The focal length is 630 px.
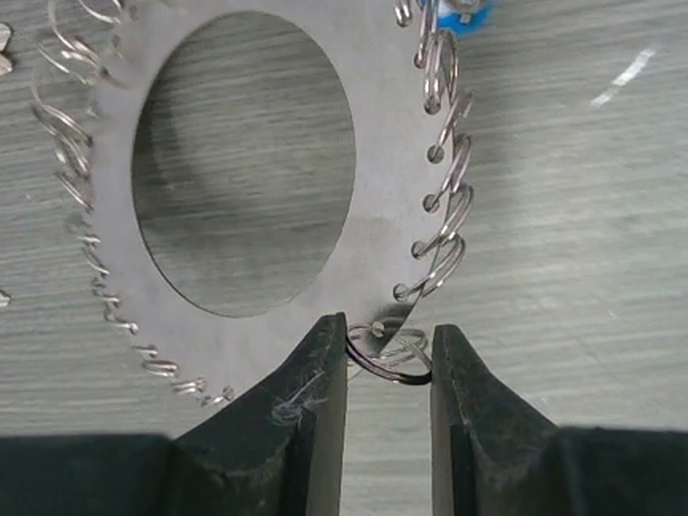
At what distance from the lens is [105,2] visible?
206mm

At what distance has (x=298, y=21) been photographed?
181mm

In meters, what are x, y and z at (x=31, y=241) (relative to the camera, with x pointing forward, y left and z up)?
(0.250, 0.120, 0.006)

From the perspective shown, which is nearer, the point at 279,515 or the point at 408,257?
the point at 279,515

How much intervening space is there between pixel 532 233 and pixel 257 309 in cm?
10.6

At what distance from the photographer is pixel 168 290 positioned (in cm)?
21.9

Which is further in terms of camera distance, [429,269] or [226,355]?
[226,355]

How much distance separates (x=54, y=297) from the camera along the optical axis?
258 mm

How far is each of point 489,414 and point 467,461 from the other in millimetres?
15

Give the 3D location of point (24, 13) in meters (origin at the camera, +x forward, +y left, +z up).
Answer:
(0.214, 0.105, 0.081)

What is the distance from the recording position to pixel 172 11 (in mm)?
200

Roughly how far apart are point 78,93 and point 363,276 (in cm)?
12.3

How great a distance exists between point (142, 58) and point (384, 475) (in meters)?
0.183

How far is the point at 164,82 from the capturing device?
8.39 inches

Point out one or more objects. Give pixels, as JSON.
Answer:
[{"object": "keyring", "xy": [394, 147]}]

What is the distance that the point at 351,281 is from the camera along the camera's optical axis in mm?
178

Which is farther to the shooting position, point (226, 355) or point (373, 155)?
point (226, 355)

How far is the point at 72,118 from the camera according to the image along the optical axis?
0.224 metres
